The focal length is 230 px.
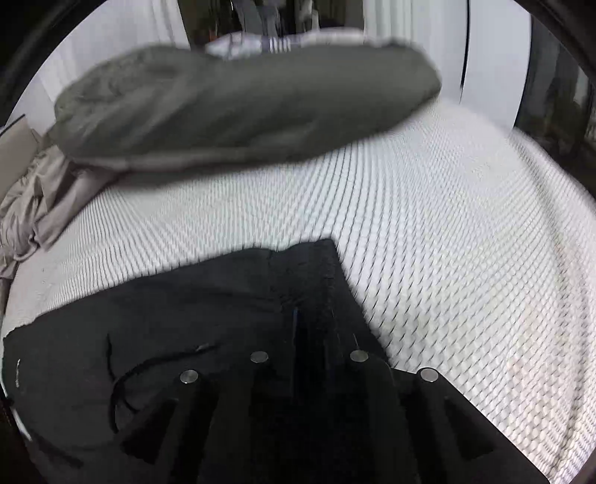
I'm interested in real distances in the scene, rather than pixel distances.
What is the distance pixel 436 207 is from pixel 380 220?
0.210ft

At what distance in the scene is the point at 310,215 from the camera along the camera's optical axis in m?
0.212

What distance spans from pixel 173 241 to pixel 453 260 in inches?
10.98

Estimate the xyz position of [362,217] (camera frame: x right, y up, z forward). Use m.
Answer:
(0.053, 0.030, 0.202)

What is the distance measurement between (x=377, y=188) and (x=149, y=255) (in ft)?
0.848

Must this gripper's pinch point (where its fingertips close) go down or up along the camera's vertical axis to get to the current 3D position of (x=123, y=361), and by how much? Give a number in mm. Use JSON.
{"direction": "down", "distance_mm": 61}

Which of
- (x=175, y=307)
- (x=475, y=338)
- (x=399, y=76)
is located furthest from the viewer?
(x=399, y=76)

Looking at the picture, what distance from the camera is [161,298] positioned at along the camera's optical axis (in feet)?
0.595

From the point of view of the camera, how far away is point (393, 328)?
14.3 cm

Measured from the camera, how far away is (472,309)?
138 mm

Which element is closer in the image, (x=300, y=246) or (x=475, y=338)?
(x=475, y=338)

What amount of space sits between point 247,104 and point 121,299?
246 millimetres

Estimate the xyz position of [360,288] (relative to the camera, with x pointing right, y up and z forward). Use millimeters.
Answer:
(41, -27, 164)

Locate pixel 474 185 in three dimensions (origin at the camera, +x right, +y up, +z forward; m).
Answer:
(0.202, 0.078, 0.208)

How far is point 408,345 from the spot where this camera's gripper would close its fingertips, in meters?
0.075

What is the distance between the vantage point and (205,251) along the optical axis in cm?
20.9

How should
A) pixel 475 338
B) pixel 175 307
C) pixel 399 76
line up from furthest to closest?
pixel 399 76
pixel 175 307
pixel 475 338

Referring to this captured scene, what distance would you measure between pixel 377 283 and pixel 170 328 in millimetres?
172

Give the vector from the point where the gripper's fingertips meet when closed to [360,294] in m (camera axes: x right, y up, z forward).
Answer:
(0.040, 0.005, 0.032)

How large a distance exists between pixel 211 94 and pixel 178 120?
0.046 metres

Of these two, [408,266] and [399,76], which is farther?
[399,76]

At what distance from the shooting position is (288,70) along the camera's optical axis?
0.188 metres

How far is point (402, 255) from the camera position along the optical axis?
0.174 metres

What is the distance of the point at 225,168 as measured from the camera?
274 millimetres

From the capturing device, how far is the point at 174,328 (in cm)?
16.0

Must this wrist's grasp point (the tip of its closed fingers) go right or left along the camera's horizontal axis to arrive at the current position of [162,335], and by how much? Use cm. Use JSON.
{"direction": "left", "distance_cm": 11.9}

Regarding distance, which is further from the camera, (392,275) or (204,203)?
(204,203)
